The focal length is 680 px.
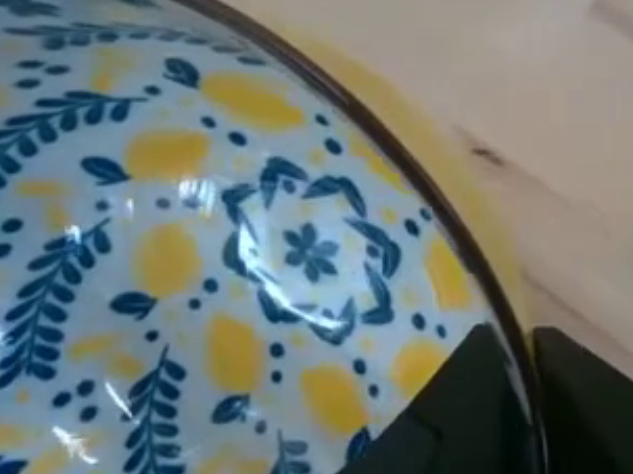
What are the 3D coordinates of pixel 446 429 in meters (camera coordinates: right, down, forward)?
(0.014, 0.020, 0.069)

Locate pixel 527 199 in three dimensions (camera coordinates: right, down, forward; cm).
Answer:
(6.6, -1.2, 20.5)

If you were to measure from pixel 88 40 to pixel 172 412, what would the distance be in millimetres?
77

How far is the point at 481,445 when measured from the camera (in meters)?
0.065

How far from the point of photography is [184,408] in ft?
0.501

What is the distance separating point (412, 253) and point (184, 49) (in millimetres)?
54

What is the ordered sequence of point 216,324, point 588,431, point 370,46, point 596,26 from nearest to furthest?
point 588,431 < point 216,324 < point 596,26 < point 370,46

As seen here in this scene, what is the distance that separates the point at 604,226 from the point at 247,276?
112 millimetres

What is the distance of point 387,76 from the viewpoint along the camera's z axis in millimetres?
223

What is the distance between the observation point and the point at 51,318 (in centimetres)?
15.6

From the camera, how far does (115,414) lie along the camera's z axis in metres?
0.156

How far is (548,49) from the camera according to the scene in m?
0.195

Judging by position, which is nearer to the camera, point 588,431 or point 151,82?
point 588,431

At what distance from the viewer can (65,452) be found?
0.505ft

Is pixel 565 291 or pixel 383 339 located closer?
pixel 383 339

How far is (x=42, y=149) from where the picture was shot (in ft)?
0.471

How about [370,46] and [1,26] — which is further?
[370,46]

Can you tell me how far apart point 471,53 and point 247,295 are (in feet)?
0.368

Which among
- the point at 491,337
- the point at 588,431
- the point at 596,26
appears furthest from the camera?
the point at 596,26

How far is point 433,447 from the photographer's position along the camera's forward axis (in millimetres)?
65

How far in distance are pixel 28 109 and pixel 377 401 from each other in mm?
86

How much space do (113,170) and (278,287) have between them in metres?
0.040

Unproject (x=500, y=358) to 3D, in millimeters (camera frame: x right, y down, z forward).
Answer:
(24, 16, 87)
